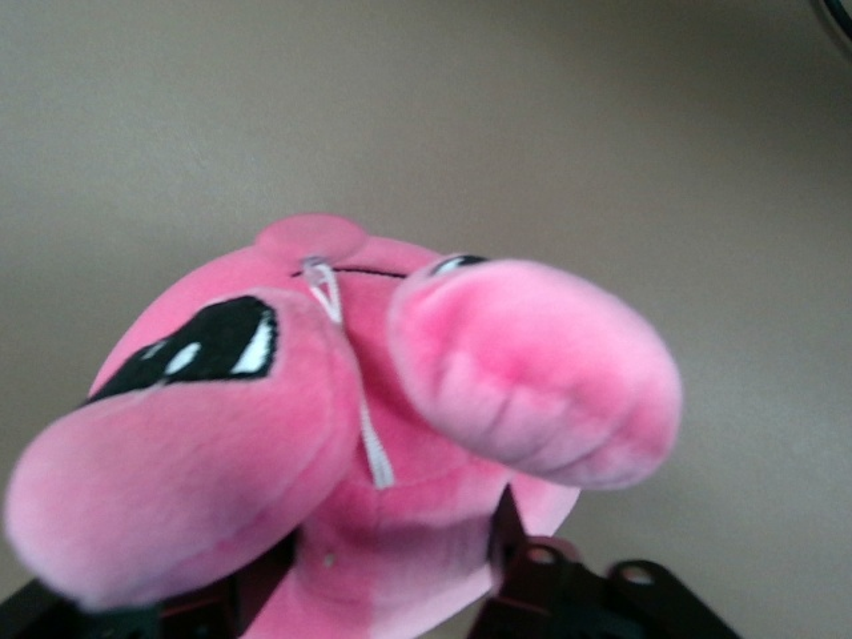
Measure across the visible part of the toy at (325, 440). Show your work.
Physical size: about 14.1 cm
Edge pixels: (90, 609), (562, 271)
Apparent size = sqrt((562 - 90)^2 + (609 - 271)^2) = 581 px
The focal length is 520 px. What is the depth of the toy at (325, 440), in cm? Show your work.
Depth = focal length * physical size / apparent size = 520 * 14.1 / 581 = 12.6 cm
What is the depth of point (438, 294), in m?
0.148
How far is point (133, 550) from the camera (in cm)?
9.6
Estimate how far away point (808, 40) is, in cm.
26.9
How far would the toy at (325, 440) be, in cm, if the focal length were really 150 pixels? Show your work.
Depth = focal length * physical size / apparent size = 150 * 14.1 / 581 = 3.6 cm
